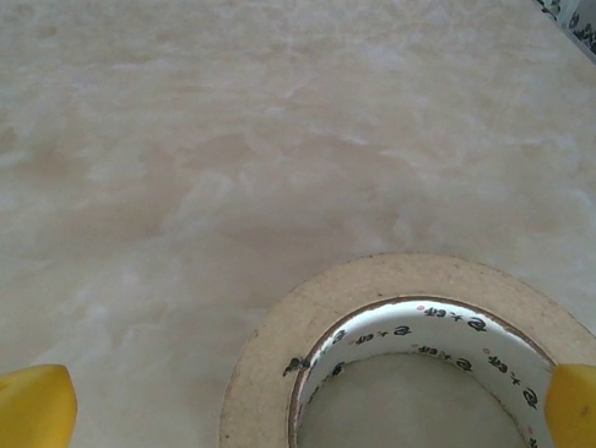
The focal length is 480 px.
<question>Tell which is farther away: point (267, 212) or point (520, 50).</question>
<answer>Point (520, 50).</answer>
<question>Tell which is farther away: point (39, 4) or point (510, 246).</question>
<answer>Point (39, 4).</answer>
<question>Tell which is farther away: point (166, 212) or point (256, 305).</question>
<answer>Point (166, 212).</answer>
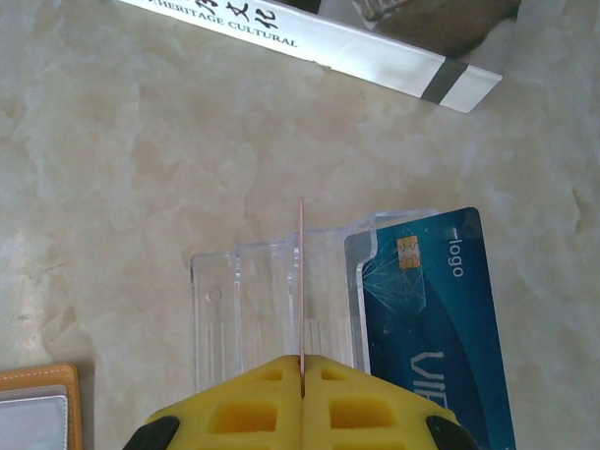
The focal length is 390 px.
<question>Tell which is farther away: point (379, 237) or point (130, 324).</question>
<answer>Point (130, 324).</answer>
